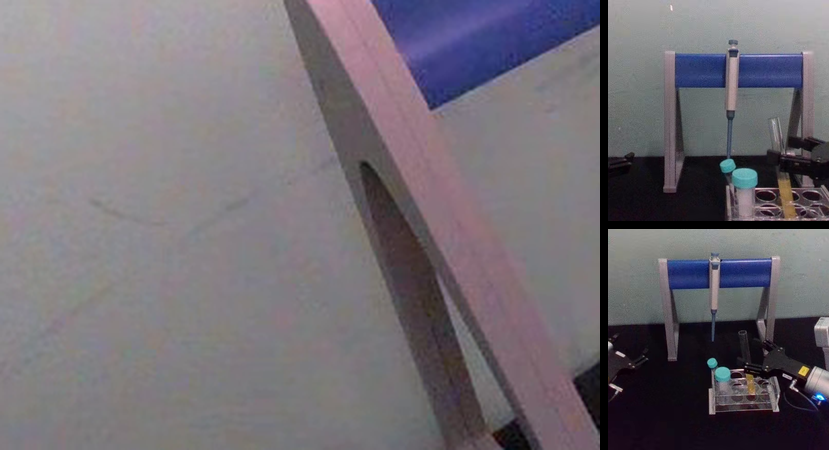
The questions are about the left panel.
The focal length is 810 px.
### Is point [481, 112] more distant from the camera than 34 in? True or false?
False

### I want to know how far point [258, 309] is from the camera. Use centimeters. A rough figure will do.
The camera is 44 cm from point [258, 309].

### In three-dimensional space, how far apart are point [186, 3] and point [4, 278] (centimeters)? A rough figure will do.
roughly 16 cm

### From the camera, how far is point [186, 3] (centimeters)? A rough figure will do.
Depth: 40 cm.

